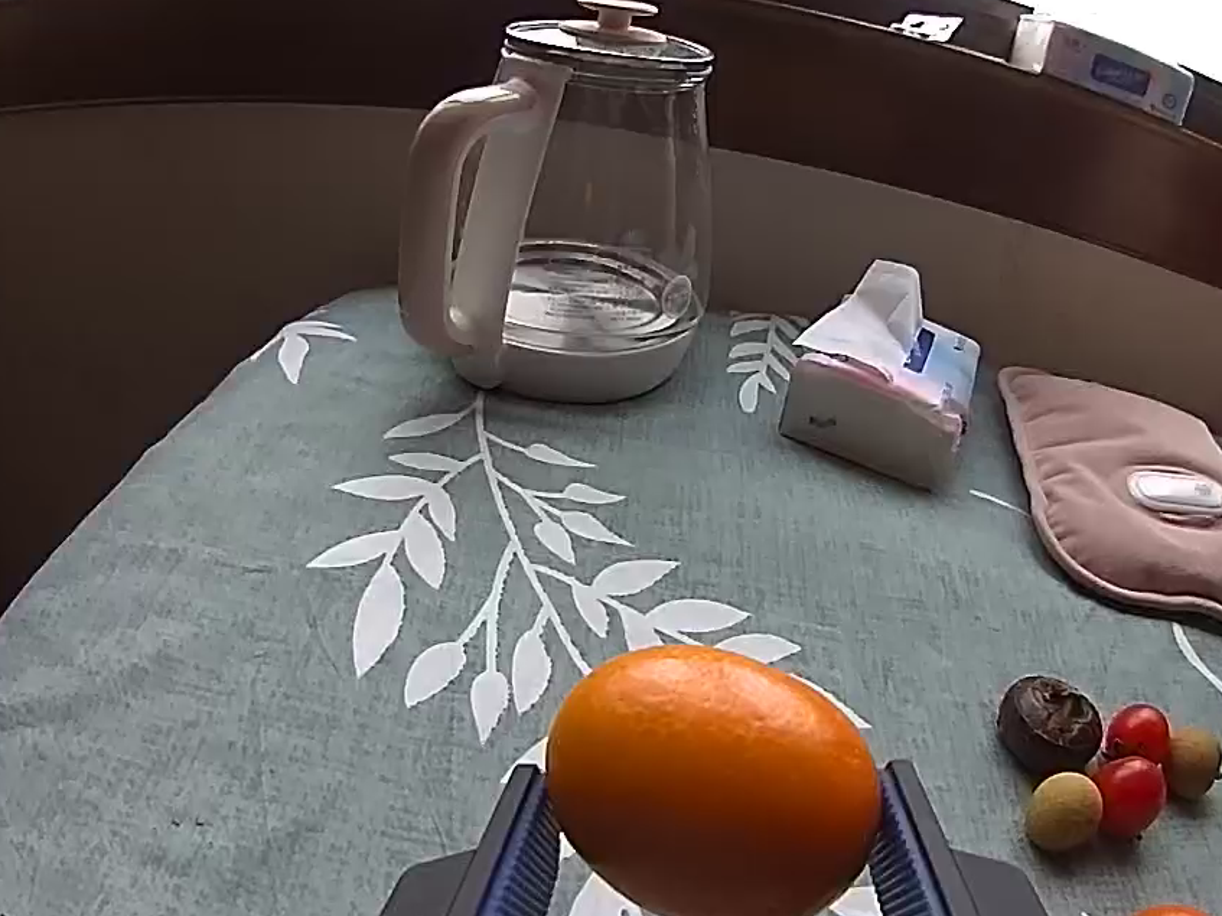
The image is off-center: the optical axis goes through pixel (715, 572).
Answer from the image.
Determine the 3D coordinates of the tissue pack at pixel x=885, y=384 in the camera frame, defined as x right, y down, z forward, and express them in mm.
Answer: (89, -90, 446)
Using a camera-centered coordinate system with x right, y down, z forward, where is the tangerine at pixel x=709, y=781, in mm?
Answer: (0, 26, 104)
